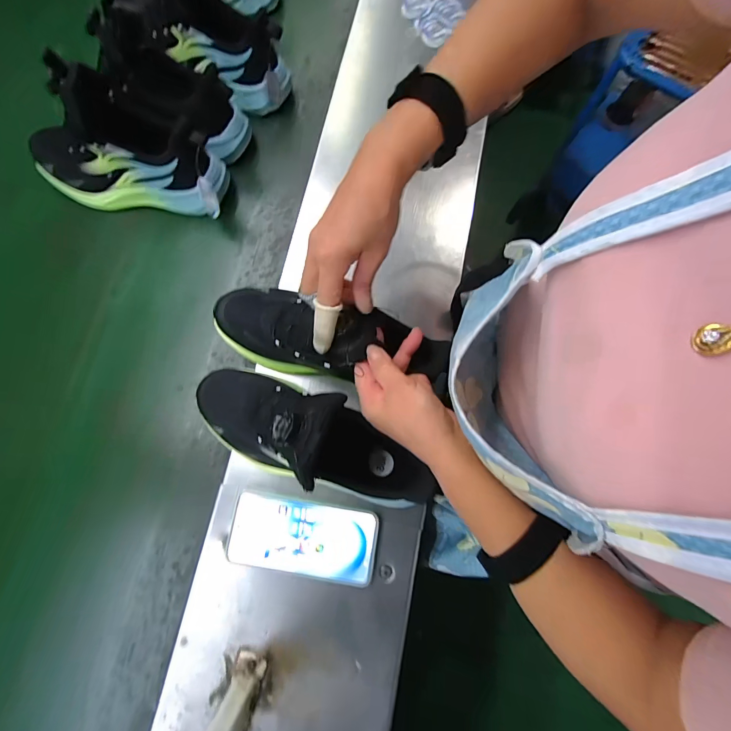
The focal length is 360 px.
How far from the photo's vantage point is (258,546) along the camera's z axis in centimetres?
39.6

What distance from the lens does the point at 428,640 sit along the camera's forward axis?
1.054 metres

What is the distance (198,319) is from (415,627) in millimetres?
1055

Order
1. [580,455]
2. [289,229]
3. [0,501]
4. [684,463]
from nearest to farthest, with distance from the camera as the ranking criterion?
[684,463], [580,455], [289,229], [0,501]

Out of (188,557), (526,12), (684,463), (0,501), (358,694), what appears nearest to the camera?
(684,463)

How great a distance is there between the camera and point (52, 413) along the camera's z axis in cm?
69.0

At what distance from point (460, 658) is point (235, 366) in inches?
43.66

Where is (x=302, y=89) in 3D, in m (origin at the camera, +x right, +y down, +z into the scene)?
(-0.098, -0.427, 0.553)

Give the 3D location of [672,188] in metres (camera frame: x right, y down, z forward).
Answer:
(0.133, -0.077, 0.159)

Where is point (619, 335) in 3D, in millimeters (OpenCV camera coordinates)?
(120, -14, 173)

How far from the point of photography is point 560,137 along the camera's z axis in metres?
1.060

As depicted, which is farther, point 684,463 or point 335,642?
point 335,642

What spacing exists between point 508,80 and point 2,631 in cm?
83.8

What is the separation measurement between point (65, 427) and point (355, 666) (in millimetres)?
689

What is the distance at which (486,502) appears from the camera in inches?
10.36

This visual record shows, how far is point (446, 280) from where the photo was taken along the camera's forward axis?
467 mm

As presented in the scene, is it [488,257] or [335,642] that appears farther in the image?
[488,257]

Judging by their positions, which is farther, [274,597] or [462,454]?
[274,597]

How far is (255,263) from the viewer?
19.74 inches

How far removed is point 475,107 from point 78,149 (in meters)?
0.481

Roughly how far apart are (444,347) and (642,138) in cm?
20.1

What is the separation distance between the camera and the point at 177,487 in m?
0.734

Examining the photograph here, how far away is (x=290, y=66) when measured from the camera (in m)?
0.546
